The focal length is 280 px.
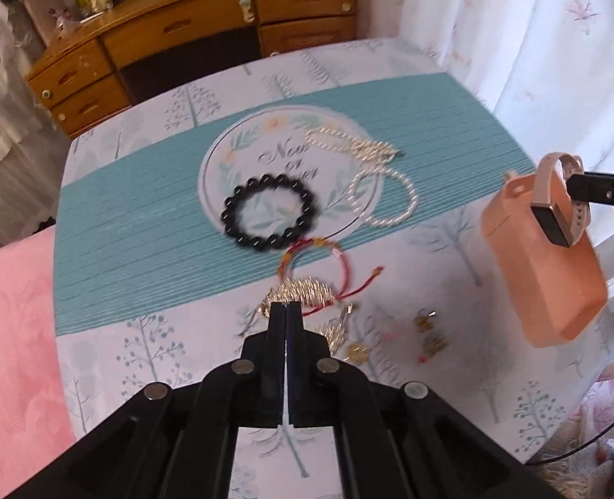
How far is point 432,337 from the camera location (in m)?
0.221

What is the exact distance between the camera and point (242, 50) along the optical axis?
0.754m

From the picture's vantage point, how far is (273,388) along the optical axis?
7.6cm

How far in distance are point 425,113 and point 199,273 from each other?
34.1 centimetres

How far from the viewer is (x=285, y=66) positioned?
0.375 m

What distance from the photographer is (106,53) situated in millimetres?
556

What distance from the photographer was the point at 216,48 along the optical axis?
0.713 metres

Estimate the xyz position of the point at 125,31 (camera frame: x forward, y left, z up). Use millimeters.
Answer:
(528, 539, 657)

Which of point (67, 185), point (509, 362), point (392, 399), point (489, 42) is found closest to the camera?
point (392, 399)

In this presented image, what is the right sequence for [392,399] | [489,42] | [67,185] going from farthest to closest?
1. [489,42]
2. [67,185]
3. [392,399]

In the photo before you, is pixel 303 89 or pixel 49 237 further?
pixel 49 237

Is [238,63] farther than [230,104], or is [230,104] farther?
[238,63]

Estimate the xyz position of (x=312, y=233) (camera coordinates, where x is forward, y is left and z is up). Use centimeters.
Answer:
(26.3, -0.6, 1.5)

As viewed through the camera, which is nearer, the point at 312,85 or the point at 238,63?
the point at 312,85

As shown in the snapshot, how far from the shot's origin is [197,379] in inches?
8.44

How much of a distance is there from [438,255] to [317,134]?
19.1 cm

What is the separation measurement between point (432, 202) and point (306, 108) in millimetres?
196

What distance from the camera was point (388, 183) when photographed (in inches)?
11.16

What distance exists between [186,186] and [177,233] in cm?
5.9

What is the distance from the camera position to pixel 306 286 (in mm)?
244

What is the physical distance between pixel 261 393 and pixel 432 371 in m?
0.193

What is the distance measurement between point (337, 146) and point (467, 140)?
0.587 ft

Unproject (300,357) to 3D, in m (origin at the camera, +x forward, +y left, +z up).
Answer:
(0.087, 0.002, -0.035)
